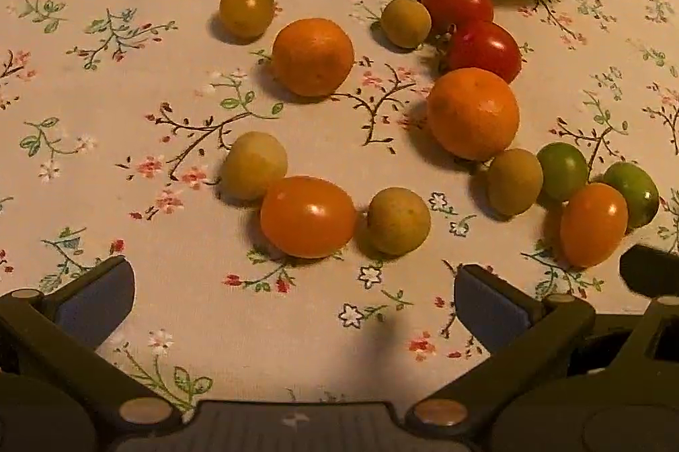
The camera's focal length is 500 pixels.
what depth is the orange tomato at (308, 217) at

Around 17.7 cm.

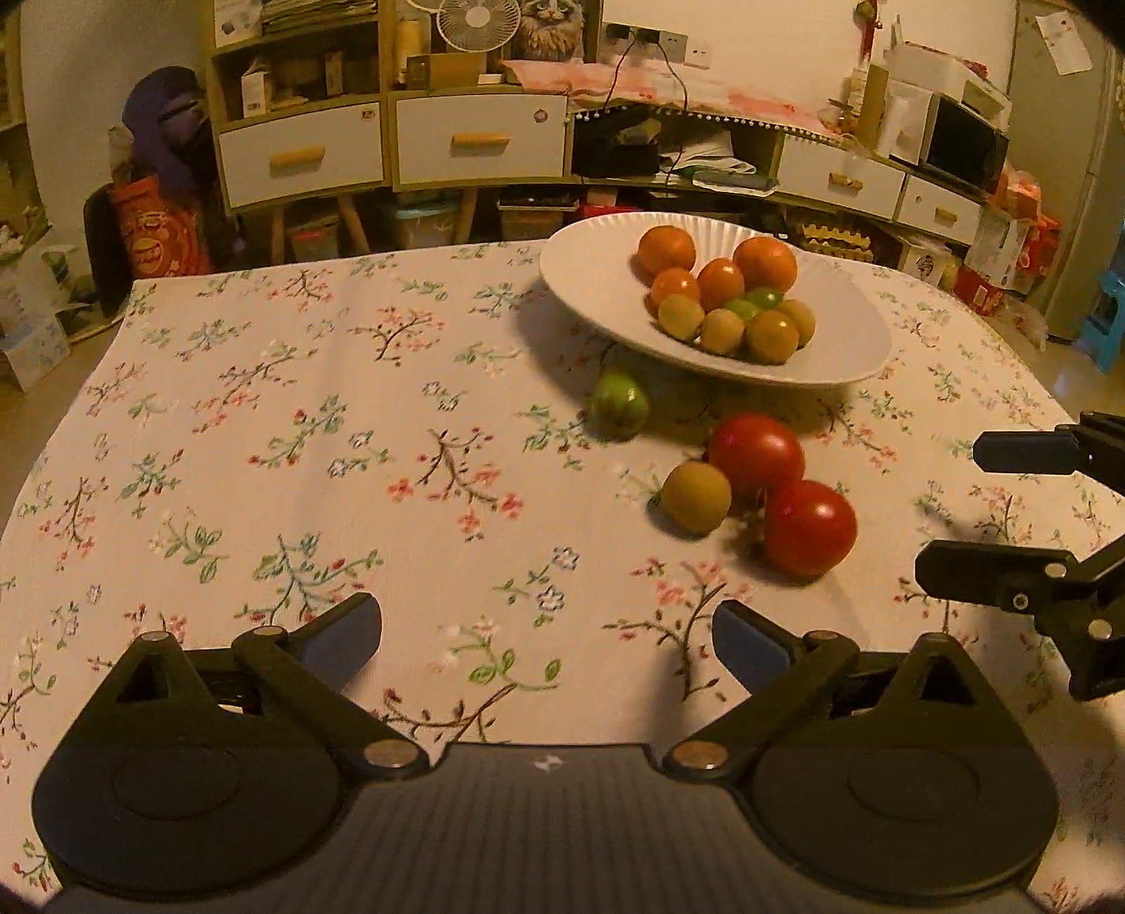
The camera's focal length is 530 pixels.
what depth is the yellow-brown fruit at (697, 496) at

Around 18.9 cm.

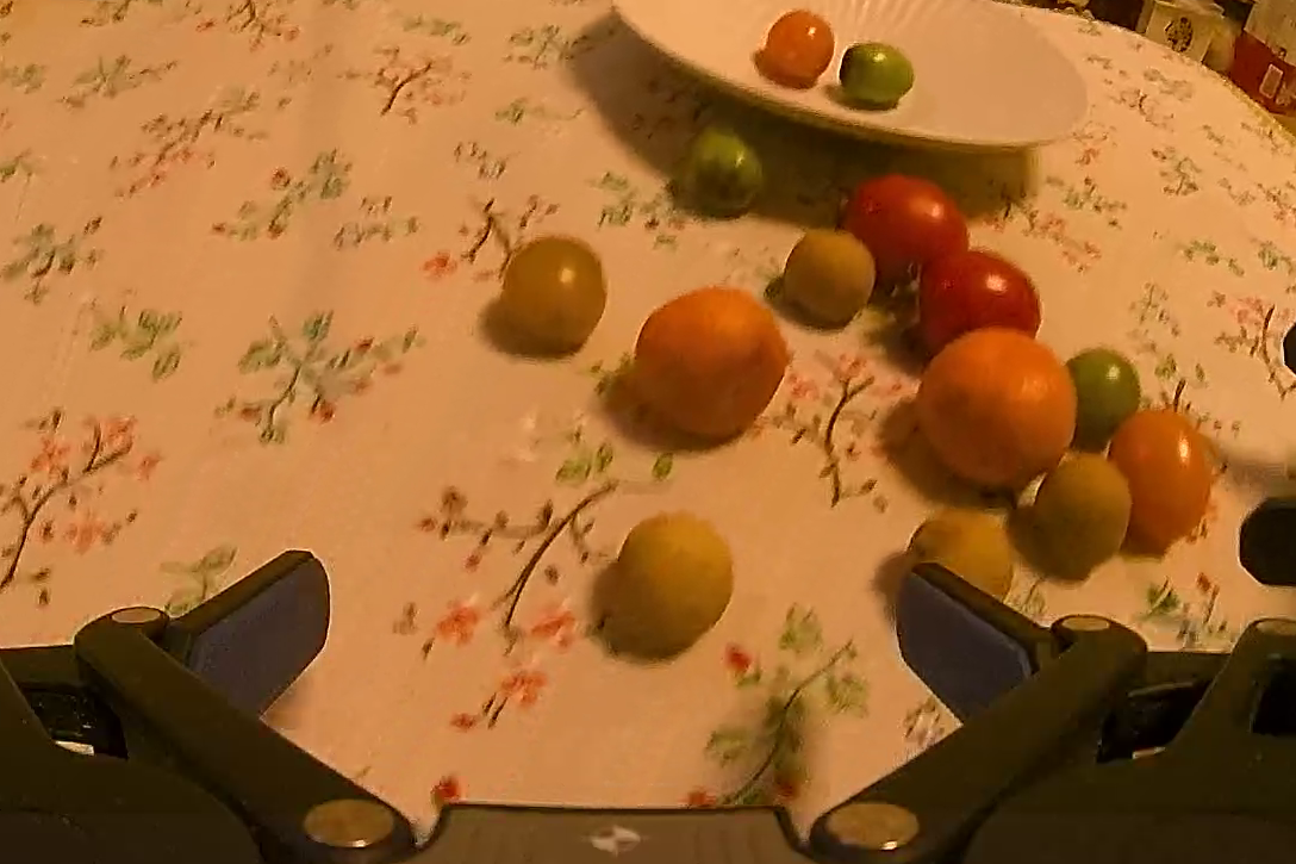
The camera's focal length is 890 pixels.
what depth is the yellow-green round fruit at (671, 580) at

Around 17.0 cm.

